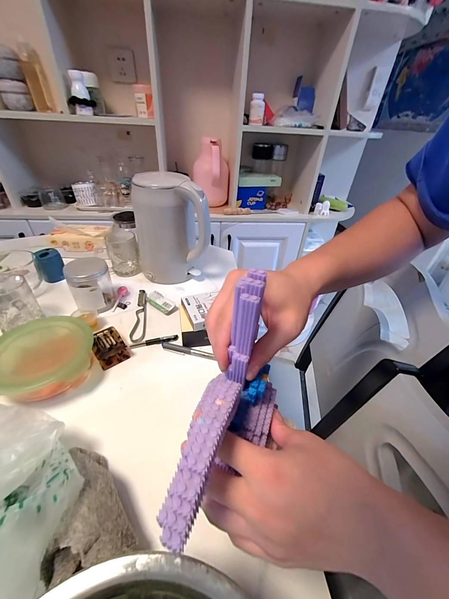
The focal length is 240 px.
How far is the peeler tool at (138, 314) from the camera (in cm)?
53.7
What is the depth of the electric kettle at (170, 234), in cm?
60.5
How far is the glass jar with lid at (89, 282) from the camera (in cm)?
52.7
